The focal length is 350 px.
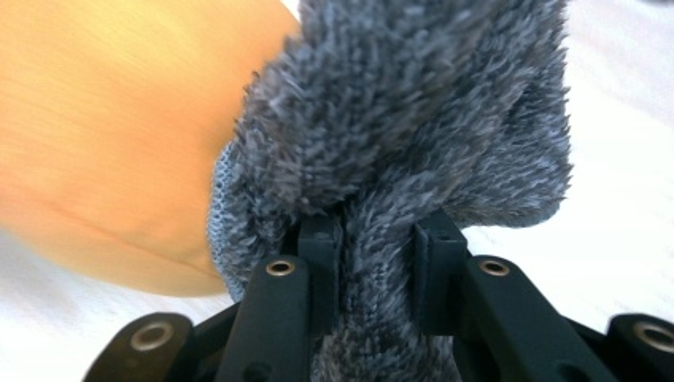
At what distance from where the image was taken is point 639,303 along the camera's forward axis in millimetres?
154

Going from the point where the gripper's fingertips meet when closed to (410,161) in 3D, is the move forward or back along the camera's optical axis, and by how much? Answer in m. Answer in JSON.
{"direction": "back", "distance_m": 0.032}

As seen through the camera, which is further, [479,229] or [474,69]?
[479,229]

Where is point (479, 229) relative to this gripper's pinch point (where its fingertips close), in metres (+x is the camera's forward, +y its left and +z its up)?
(0.052, -0.059, -0.012)

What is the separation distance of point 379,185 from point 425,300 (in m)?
0.03

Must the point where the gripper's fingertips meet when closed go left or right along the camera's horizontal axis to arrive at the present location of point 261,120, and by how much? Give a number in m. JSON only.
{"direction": "left", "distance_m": 0.026}

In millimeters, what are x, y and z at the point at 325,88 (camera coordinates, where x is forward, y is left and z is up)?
(69, 2, 20)

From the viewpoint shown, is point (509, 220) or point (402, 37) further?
point (509, 220)

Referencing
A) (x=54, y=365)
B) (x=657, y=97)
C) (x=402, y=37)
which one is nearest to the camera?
(x=402, y=37)

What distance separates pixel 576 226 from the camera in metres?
0.17

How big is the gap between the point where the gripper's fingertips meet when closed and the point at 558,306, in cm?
10.9

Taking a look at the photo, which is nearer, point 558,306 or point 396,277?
point 396,277

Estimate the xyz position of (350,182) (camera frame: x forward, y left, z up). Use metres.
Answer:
(0.082, -0.003, 0.002)

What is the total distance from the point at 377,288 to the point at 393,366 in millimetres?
19

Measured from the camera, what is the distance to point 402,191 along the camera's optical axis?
0.08 meters

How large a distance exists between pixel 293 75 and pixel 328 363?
6.6 cm

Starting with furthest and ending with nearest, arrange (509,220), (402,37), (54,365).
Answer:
(54,365) > (509,220) > (402,37)

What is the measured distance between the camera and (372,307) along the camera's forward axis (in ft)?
0.26

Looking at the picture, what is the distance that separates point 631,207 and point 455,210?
0.13 m

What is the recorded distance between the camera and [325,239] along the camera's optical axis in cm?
7.5

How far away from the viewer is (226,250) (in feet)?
0.30

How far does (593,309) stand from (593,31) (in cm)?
16.3

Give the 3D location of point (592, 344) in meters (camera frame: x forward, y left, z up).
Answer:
(0.062, -0.046, -0.028)

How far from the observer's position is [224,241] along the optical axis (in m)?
0.09

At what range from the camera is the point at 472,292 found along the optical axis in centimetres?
6.4

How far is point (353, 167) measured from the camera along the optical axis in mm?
79

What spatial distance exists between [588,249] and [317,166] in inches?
6.04
